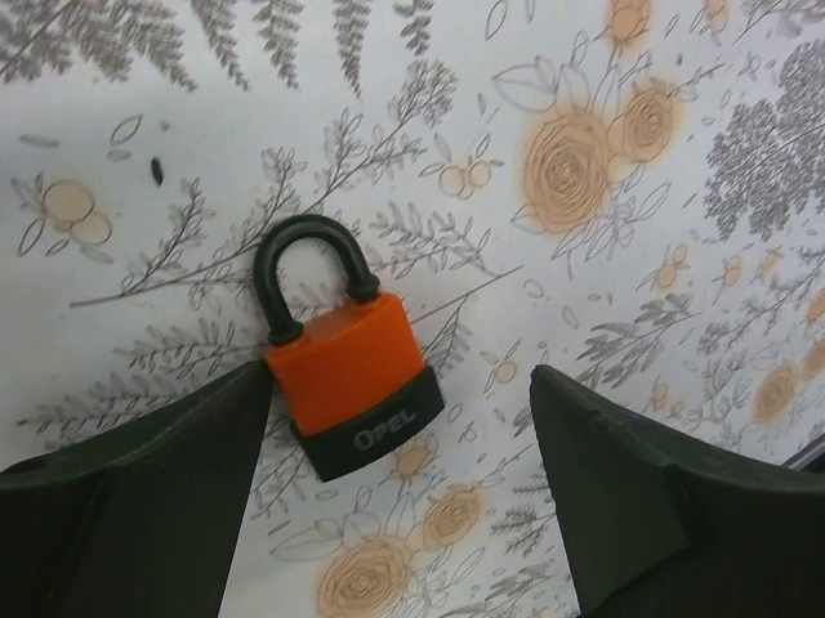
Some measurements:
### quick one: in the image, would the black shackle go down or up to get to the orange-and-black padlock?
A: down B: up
A

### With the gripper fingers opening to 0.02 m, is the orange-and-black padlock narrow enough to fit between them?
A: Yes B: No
B

